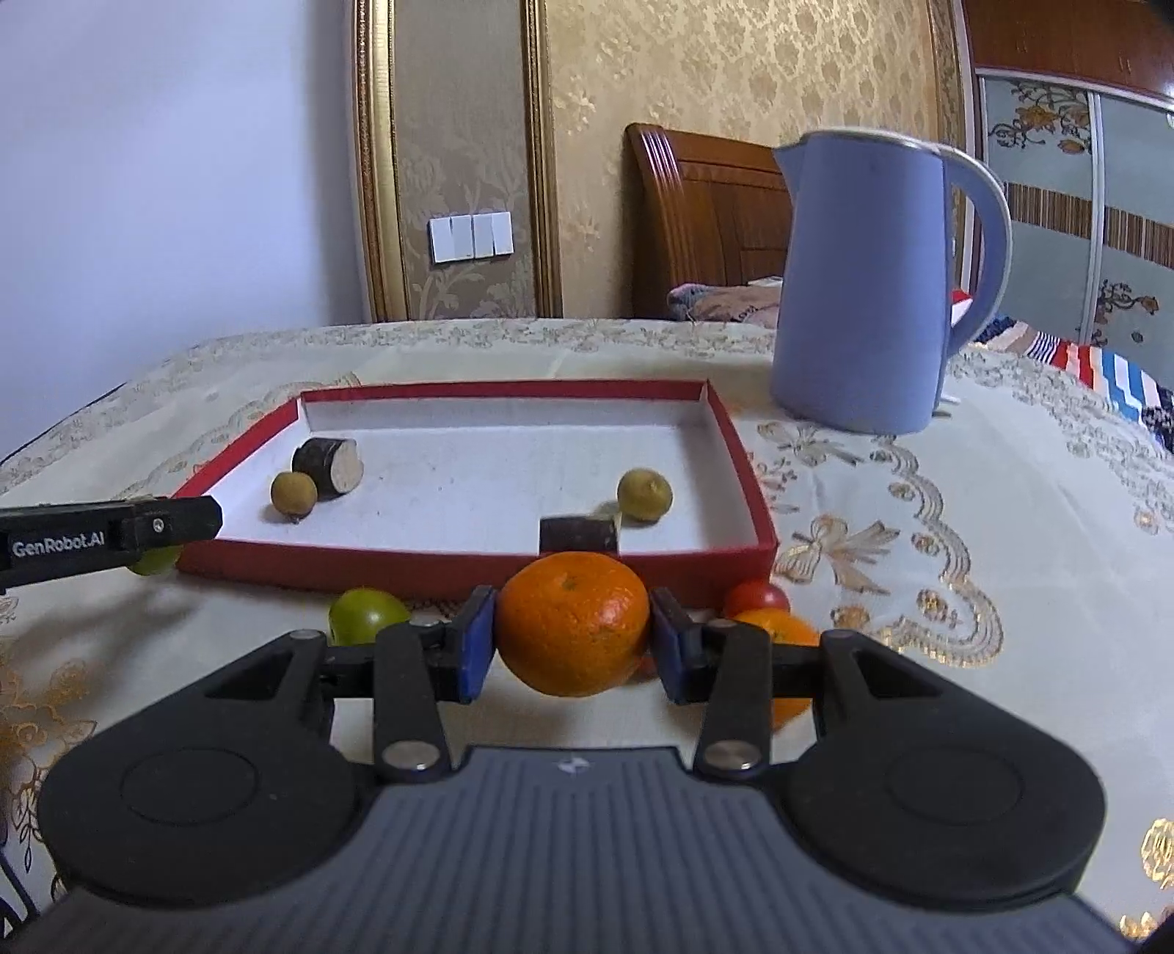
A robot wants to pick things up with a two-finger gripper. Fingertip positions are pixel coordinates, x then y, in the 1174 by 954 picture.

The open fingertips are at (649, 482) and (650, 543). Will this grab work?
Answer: Yes

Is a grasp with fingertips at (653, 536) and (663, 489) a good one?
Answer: Yes

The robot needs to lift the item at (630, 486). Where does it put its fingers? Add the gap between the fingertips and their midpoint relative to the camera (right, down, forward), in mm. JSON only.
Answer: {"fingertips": [[592, 502], [699, 514]], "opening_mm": 58, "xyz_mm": [39, 23, 290]}

